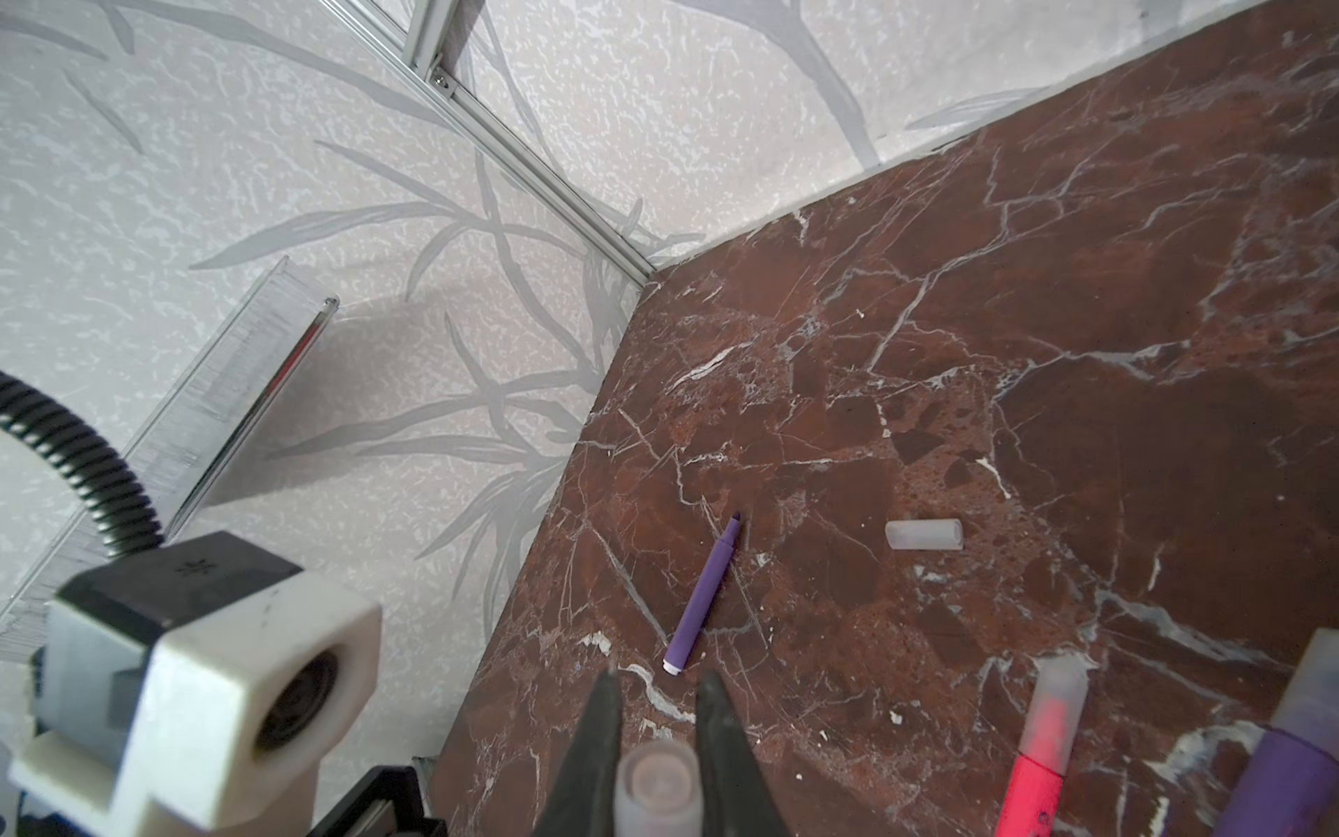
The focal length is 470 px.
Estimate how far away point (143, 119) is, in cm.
46.8
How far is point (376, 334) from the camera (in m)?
0.586
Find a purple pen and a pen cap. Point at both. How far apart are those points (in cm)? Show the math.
Purple pen: pixel (694, 614), depth: about 35.8 cm
Pen cap: pixel (1062, 672), depth: about 20.2 cm
Offset in the image plane: about 14.9 cm
Depth offset = 35.8 - 20.2 = 15.6 cm
Total distance = sqrt(offset in the image plane^2 + depth offset^2) = sqrt(14.9^2 + 15.6^2) = 21.6 cm
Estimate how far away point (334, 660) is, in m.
0.097
